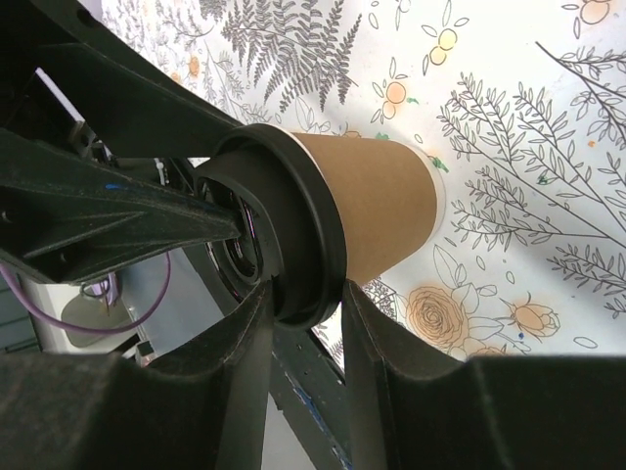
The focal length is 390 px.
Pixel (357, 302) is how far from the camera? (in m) I'd estimate 0.116 m.
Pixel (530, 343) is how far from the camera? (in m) I'd estimate 0.183 m.
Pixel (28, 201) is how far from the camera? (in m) I'd estimate 0.134 m.
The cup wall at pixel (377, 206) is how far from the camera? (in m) I'd estimate 0.156 m.
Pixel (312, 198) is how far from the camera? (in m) I'd estimate 0.130 m.
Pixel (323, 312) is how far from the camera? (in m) I'd estimate 0.143 m.
